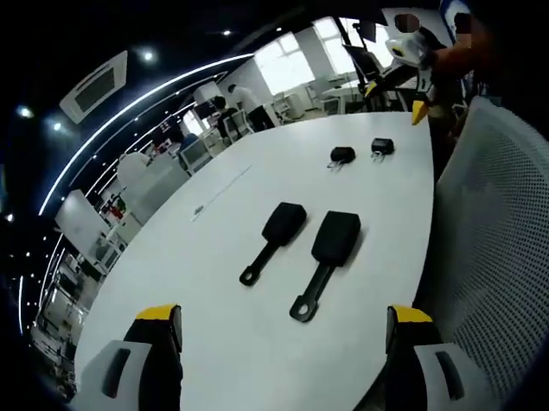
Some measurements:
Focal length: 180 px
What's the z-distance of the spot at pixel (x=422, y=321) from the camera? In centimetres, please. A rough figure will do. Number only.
6
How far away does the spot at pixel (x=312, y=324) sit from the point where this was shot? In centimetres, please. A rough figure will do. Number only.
16
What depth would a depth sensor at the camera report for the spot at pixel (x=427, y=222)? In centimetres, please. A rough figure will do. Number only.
18
